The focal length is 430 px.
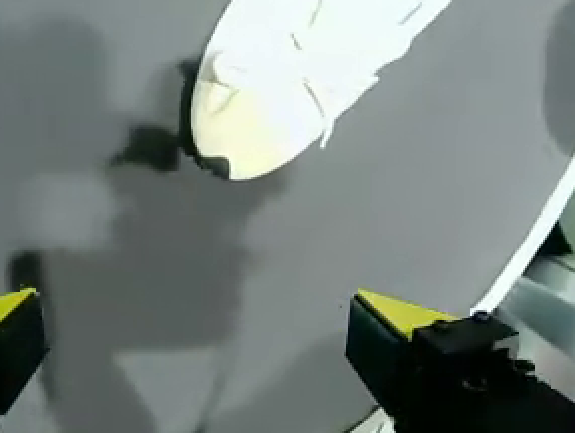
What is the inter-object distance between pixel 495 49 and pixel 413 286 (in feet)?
0.824

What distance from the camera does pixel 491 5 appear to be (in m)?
0.355

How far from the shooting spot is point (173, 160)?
0.314 m

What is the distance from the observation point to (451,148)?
385 millimetres

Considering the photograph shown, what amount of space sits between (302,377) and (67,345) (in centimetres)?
23.0

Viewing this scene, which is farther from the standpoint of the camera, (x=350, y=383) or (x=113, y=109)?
(x=350, y=383)

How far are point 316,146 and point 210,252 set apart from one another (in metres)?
0.123

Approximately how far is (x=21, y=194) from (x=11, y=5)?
0.150 meters

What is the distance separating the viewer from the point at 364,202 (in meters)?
0.373

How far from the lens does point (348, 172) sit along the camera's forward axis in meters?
0.359

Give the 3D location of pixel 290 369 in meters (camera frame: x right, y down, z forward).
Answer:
(0.007, 0.154, 0.409)

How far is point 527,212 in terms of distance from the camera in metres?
0.448

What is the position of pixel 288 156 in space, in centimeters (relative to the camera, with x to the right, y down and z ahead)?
(0.1, -4.0, 28.2)

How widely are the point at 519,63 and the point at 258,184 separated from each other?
1.006 feet

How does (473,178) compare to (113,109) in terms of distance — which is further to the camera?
(473,178)

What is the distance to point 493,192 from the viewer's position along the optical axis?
16.50 inches

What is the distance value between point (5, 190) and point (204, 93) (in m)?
0.180

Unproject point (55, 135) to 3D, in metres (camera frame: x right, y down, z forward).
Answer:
(-0.173, -0.057, 0.281)

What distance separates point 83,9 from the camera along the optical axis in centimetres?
25.9

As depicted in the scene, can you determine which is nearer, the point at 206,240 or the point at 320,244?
the point at 206,240

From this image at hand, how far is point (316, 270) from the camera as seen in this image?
0.380m

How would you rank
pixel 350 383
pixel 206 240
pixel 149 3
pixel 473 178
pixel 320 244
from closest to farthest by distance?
pixel 149 3, pixel 206 240, pixel 320 244, pixel 473 178, pixel 350 383

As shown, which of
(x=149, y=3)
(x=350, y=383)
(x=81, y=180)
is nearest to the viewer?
(x=149, y=3)
